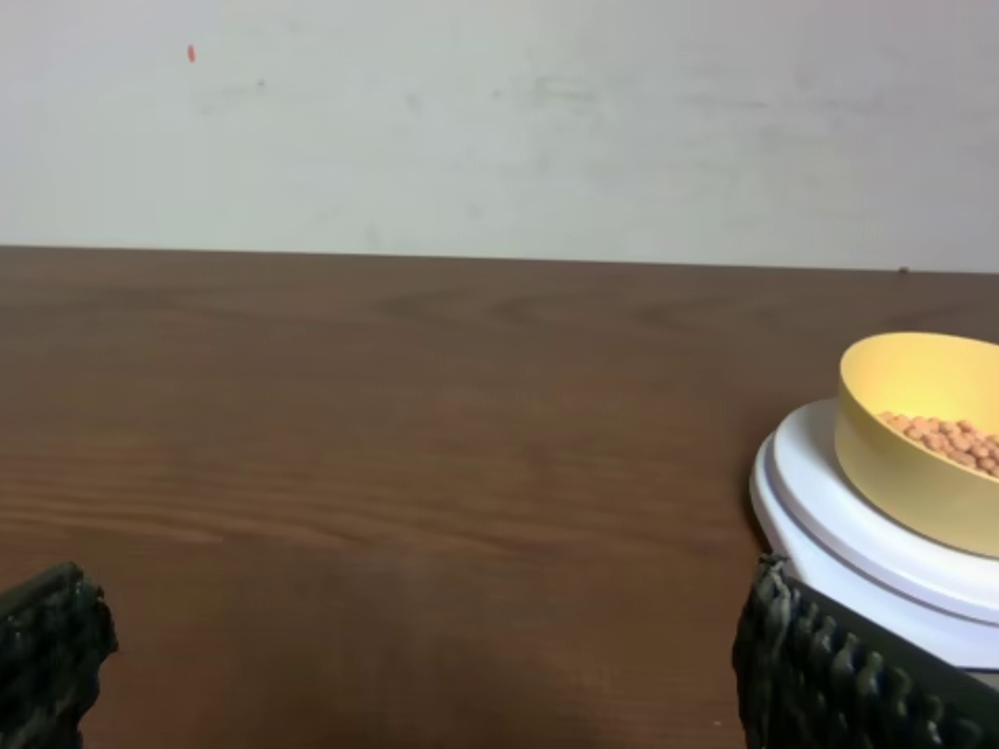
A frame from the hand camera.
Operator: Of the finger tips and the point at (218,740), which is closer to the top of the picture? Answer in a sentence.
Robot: The finger tips are closer to the top edge than the point at (218,740).
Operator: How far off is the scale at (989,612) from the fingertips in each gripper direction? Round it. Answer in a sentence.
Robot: In gripper coordinates, the offset from the fingertips to the scale at (989,612) is 22 centimeters to the right, 13 centimeters down and 12 centimeters forward.
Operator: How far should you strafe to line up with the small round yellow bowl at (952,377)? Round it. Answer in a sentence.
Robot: To line the gripper up with the small round yellow bowl at (952,377), it needs to move 26 centimeters to the right.
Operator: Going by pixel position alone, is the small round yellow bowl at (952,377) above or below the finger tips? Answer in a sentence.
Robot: In the picture, the small round yellow bowl at (952,377) is above the finger tips.
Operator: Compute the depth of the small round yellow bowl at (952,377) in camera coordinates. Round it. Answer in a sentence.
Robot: In camera coordinates, the small round yellow bowl at (952,377) has a depth of 33 centimeters.
